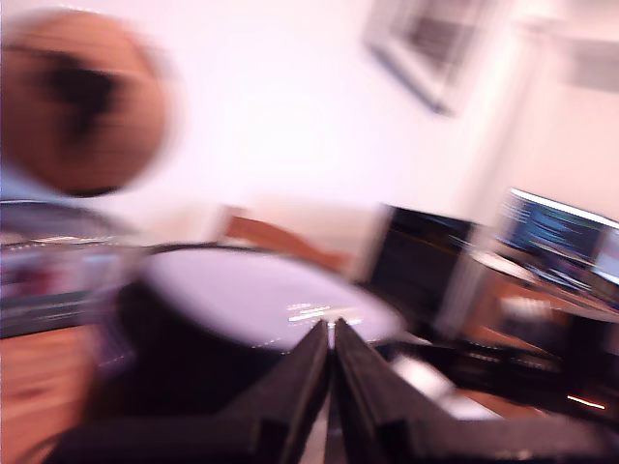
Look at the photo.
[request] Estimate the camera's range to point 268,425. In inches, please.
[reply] 2.4
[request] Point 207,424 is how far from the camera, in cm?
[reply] 5.8
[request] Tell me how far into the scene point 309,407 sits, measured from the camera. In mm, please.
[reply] 90
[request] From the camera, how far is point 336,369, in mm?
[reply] 115
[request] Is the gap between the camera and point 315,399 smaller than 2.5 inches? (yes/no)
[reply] No.
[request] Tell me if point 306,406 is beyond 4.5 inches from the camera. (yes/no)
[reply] No.
